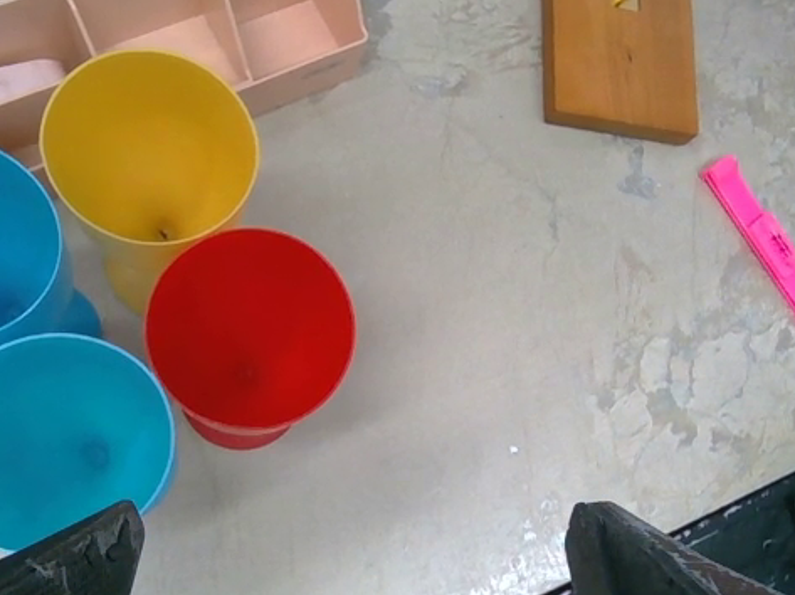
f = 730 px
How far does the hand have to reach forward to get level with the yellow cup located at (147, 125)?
23.5cm

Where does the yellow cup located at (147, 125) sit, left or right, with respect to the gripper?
left

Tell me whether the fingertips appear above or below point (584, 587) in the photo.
above

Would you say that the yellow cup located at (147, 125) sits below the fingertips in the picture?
no

